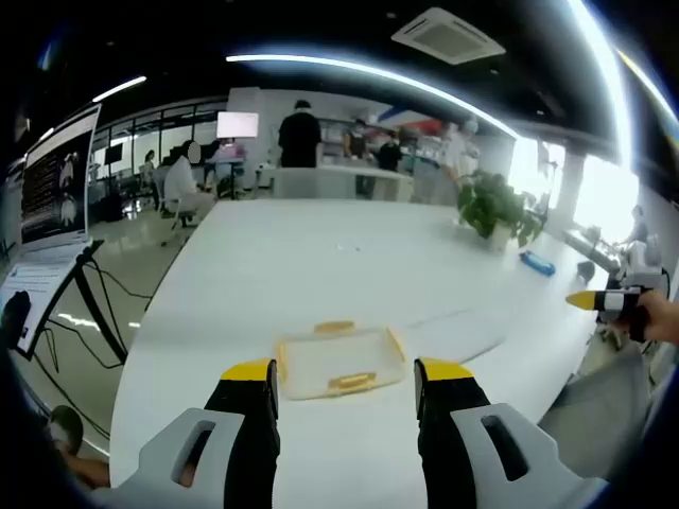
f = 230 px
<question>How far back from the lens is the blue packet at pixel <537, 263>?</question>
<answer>Roughly 65.5 cm from the viewpoint.</answer>
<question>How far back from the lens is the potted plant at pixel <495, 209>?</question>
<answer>Roughly 67.4 cm from the viewpoint.</answer>
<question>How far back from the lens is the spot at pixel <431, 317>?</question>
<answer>Roughly 39.2 cm from the viewpoint.</answer>
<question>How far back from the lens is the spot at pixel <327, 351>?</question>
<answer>Roughly 30.7 cm from the viewpoint.</answer>
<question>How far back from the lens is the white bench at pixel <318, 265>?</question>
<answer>Roughly 52.9 cm from the viewpoint.</answer>
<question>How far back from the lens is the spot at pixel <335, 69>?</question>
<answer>Roughly 270.7 cm from the viewpoint.</answer>
